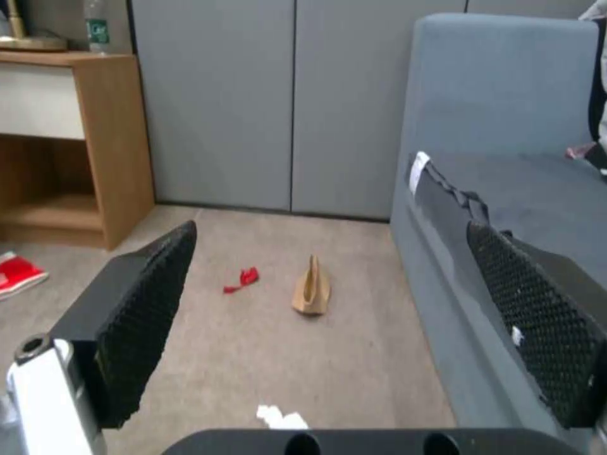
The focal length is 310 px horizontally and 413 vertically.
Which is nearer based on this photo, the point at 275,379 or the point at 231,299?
the point at 275,379

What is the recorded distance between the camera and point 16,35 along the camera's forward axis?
0.85m

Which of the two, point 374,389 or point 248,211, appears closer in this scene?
point 374,389

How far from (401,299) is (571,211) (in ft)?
1.45

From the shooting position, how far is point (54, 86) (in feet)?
2.63

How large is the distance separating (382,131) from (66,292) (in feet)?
3.45

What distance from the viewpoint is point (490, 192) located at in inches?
22.32

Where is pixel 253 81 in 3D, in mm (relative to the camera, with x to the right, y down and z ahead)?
(-179, -386, 1085)

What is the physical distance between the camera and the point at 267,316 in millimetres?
782

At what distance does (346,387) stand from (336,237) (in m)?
0.54

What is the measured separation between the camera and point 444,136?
902 mm

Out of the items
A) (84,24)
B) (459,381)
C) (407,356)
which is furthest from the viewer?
(84,24)

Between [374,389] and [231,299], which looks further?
[231,299]

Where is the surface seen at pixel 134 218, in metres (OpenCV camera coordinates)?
(-0.607, -0.022, 1.097)

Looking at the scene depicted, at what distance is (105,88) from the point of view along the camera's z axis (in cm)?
89.1

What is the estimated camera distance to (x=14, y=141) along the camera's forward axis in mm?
1062

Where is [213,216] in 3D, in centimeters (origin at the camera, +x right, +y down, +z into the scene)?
(-35.3, -3.1, 119.2)

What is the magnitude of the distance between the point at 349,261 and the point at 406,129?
36.7 centimetres

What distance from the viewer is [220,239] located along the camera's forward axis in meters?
1.06

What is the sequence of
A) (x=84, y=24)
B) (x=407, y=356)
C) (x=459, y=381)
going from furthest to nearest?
1. (x=84, y=24)
2. (x=407, y=356)
3. (x=459, y=381)

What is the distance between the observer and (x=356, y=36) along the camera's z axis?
39.62 inches

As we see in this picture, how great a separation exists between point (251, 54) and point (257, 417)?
2.831ft

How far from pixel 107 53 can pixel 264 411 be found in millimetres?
962
